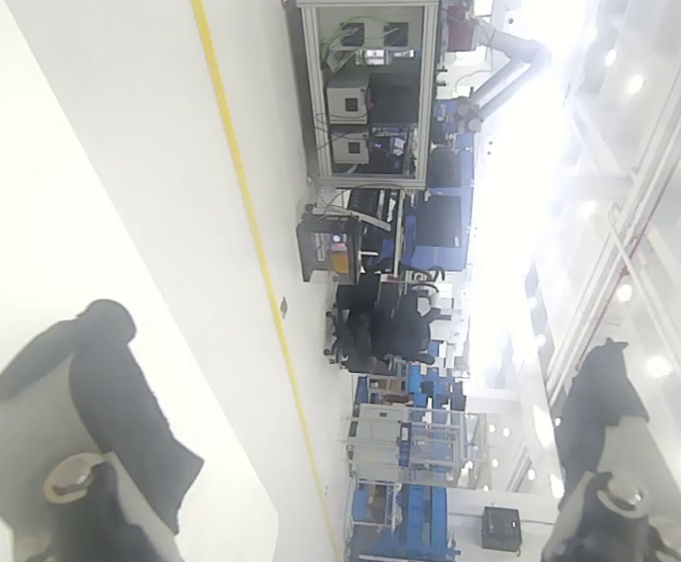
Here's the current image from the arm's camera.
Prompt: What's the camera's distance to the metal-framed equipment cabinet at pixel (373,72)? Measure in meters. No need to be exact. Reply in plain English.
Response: Depth: 3.4 m.

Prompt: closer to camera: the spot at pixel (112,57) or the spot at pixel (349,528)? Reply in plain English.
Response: The spot at pixel (112,57) is the nearer one.

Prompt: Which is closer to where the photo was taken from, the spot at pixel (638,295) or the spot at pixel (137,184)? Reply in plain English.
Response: The spot at pixel (137,184) is in front.

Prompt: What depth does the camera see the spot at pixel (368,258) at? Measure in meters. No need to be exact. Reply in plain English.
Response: Depth: 4.4 m.

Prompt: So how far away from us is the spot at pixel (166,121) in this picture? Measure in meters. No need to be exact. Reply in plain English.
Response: About 1.8 m from the camera.

